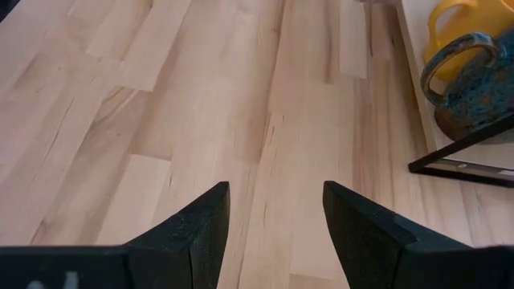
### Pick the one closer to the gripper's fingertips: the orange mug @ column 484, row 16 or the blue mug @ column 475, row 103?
The blue mug.

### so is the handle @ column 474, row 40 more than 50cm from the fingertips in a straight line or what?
No.

